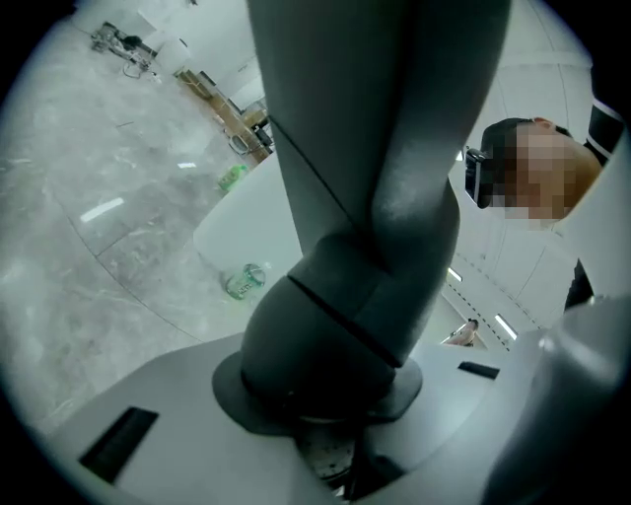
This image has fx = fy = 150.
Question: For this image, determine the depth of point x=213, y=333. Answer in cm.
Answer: around 38.7 cm

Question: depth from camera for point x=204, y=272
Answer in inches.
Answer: around 19.6 in

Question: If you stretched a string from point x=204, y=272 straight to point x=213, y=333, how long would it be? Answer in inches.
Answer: around 9.3 in

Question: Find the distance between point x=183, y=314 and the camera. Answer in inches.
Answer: around 13.3 in

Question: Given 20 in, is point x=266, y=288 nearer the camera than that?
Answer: nope

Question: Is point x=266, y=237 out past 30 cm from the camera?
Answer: yep

